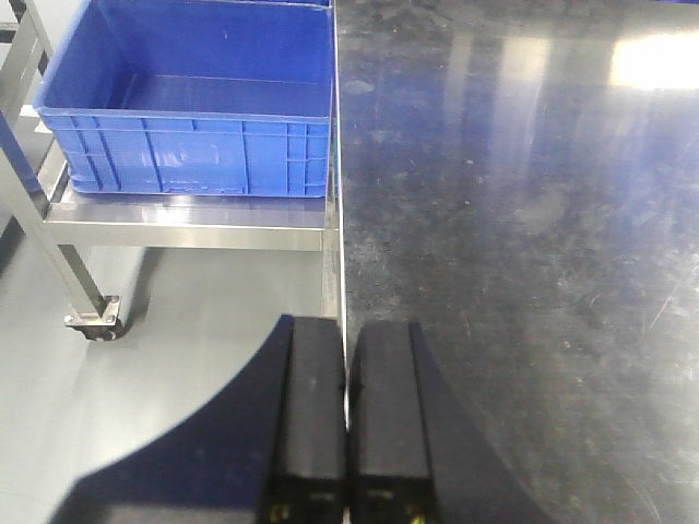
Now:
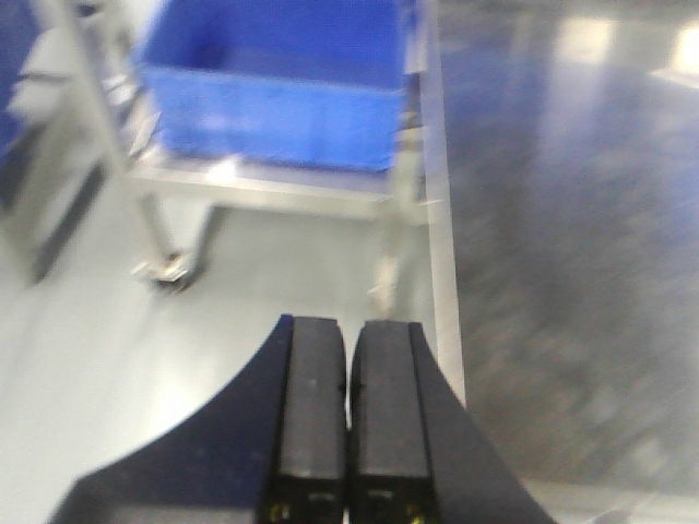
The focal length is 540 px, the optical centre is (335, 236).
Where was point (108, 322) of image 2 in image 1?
[40, 379]
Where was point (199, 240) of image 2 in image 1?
[135, 278]
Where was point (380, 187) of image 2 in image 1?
[320, 215]
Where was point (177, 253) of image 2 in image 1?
[110, 299]
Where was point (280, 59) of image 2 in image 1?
[204, 84]
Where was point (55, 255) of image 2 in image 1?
out of view
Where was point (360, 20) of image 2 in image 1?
[286, 39]
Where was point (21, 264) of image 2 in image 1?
out of view
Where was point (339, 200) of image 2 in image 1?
[276, 234]
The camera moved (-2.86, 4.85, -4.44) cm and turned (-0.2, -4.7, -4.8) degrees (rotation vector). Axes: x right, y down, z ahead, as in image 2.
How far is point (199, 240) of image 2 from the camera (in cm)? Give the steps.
In image 1: (135, 278)
Lens distortion: small
With the camera's turn undone = (135, 278) rotated by (0.2, 4.7, 4.8) degrees = (181, 260)
Parallax in y = 260 - 240 = 20 px
Pixels from centre = 260 - 236 = 24 px
Depth = (focal length * move down - pixels from centre * move ahead) / parallax = (540 * 4.85 - 24 * (-4.44)) / 20 = (2619 - (-106.56)) / 20 = 2725.56 / 20 = 136.3 cm
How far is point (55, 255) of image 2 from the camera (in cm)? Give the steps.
In image 1: out of view, so can't triangulate
Estimated depth ~ 130.7 cm
